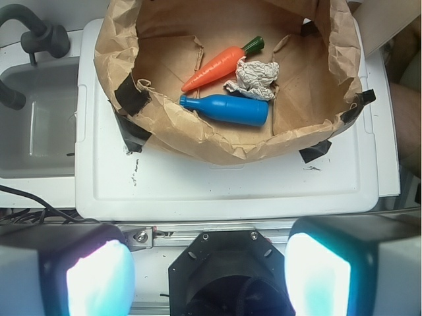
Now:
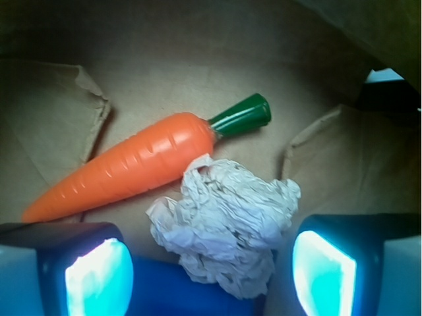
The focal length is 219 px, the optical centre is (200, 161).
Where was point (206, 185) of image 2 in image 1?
[245, 64]
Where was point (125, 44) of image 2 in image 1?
[203, 27]
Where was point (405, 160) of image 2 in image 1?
[322, 50]
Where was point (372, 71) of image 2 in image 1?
[304, 19]
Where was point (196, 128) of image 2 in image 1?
[238, 49]
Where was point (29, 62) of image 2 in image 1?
[169, 37]
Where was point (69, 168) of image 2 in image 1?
[191, 75]
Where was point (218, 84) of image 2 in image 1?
[242, 37]
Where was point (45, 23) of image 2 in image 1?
[173, 22]
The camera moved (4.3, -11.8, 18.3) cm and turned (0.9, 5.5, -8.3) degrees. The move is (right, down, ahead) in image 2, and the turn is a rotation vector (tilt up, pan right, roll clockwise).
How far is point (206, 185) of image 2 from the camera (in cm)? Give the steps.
Same point in image 1: (245, 64)
Lens distortion: small
Without the rotation = (245, 64) rotated by (-0.9, -5.5, 8.3) degrees = (236, 76)
Disparity in y = 76 − 185 = -109 px
Pixels from centre = 76 − 161 = -85 px
Depth = (focal length × move down − pixels from centre × move ahead) ÷ disparity = (219 × (-11.8) − (-85) × 18.3) ÷ (-109) = (-2584.2 − (-1555.5)) ÷ (-109) = -1028.7 ÷ (-109) = 9.4 cm
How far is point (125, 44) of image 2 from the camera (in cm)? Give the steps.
Same point in image 1: (203, 27)
Lens distortion: too large to triangulate
Depth by eye ≈ 11.4 cm
